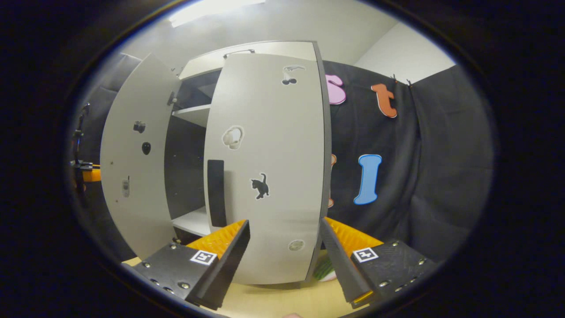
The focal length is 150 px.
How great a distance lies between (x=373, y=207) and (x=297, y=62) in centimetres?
88.2

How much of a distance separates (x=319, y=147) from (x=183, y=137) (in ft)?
1.65

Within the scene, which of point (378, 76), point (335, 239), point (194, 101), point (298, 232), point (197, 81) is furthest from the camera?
point (378, 76)

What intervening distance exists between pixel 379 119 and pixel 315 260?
83.0 cm

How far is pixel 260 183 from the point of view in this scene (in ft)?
1.05

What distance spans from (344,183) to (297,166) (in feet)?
1.54

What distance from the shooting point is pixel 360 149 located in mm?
659

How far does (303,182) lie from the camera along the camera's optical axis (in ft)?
1.05

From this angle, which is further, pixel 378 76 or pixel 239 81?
pixel 378 76

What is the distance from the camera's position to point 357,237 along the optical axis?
3.71 inches

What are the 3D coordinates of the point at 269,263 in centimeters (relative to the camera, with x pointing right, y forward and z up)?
(-4.0, 32.1, -33.9)

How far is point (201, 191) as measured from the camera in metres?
0.60

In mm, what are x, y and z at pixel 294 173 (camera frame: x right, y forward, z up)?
(25, 319, -29)

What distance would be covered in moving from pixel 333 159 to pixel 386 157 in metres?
0.34

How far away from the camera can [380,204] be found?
673 millimetres

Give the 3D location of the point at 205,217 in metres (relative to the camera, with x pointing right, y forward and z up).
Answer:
(-0.324, 0.481, -0.260)

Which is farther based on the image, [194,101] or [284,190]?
[194,101]

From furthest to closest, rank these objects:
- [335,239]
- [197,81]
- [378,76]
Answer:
1. [378,76]
2. [197,81]
3. [335,239]

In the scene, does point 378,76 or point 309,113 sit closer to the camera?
point 309,113

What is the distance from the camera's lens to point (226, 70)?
320 millimetres

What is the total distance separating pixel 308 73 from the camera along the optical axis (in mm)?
317

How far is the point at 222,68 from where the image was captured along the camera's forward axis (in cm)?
32.1

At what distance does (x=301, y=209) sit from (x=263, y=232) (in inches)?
4.79
